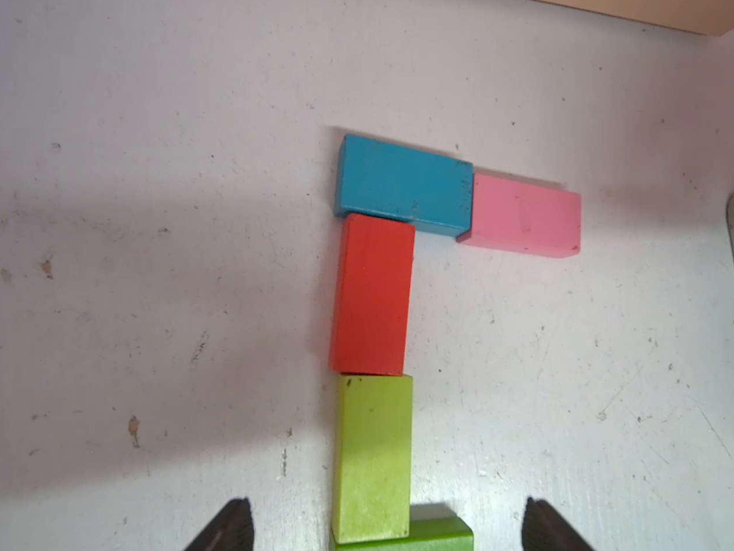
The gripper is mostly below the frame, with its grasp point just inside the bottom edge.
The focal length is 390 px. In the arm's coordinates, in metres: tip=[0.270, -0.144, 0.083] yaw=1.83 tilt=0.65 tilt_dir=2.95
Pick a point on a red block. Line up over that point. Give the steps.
Red block: pixel (371, 296)
Going straight down, the gripper lands at: (338, 459)
Offset right in the picture ~ 0.012 m
Offset up in the picture ~ 0.059 m
Picture right, in the arm's axes = (cos(yaw), sin(yaw)) = (cos(1.83), sin(1.83)) = (-0.256, 0.967)
Picture up, in the arm's axes = (-sin(yaw), cos(yaw)) = (-0.967, -0.256)
Move = offset right * picture right + offset up * picture up = 0.012 * (-0.256, 0.967) + 0.059 * (-0.967, -0.256) = (-0.060, -0.003) m
New position = tip + move = (0.270, -0.144) + (-0.060, -0.003) = (0.210, -0.147) m
Distance to move = sqrt((-0.060)**2 + (-0.003)**2) = 0.060 m
Lined up before the move (within 0.02 m)? 0.060 >= 0.02, so no
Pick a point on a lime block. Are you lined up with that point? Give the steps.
Lime block: pixel (371, 456)
Going straight down, the gripper lands at: (338, 459)
Offset right in the picture ~ 0.013 m
Offset up in the picture ~ 0.000 m
Picture right, in the arm's axes = (cos(yaw), sin(yaw)) = (cos(1.83), sin(1.83)) = (-0.256, 0.967)
Picture up, in the arm's axes = (-sin(yaw), cos(yaw)) = (-0.967, -0.256)
Move = offset right * picture right + offset up * picture up = 0.013 * (-0.256, 0.967) + 0.000 * (-0.967, -0.256) = (-0.003, 0.013) m
New position = tip + move = (0.270, -0.144) + (-0.003, 0.013) = (0.267, -0.131) m
Distance to move = sqrt((-0.003)**2 + 0.013**2) = 0.013 m
Lined up (within 0.02 m)? 0.013 < 0.02, so yes
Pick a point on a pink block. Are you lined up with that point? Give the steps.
Pink block: pixel (520, 218)
Going straight down, the gripper lands at: (338, 459)
Offset right in the picture ~ 0.083 m
Offset up in the picture ~ 0.094 m
Picture right, in the arm's axes = (cos(yaw), sin(yaw)) = (cos(1.83), sin(1.83)) = (-0.256, 0.967)
Picture up, in the arm's axes = (-sin(yaw), cos(yaw)) = (-0.967, -0.256)
Move = offset right * picture right + offset up * picture up = 0.083 * (-0.256, 0.967) + 0.094 * (-0.967, -0.256) = (-0.112, 0.056) m
New position = tip + move = (0.270, -0.144) + (-0.112, 0.056) = (0.158, -0.088) m
Distance to move = sqrt((-0.112)**2 + 0.056**2) = 0.125 m
Lined up (within 0.02 m)? 0.125 >= 0.02, so no
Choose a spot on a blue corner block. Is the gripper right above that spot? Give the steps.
Blue corner block: pixel (404, 183)
Going straight down, the gripper lands at: (338, 459)
Offset right in the picture ~ 0.027 m
Offset up in the picture ~ 0.103 m
Picture right, in the arm's axes = (cos(yaw), sin(yaw)) = (cos(1.83), sin(1.83)) = (-0.256, 0.967)
Picture up, in the arm's axes = (-sin(yaw), cos(yaw)) = (-0.967, -0.256)
Move = offset right * picture right + offset up * picture up = 0.027 * (-0.256, 0.967) + 0.103 * (-0.967, -0.256) = (-0.107, 0.000) m
New position = tip + move = (0.270, -0.144) + (-0.107, 0.000) = (0.163, -0.144) m
Distance to move = sqrt((-0.107)**2 + 0.000**2) = 0.107 m
Lined up (within 0.02 m)? 0.107 >= 0.02, so no
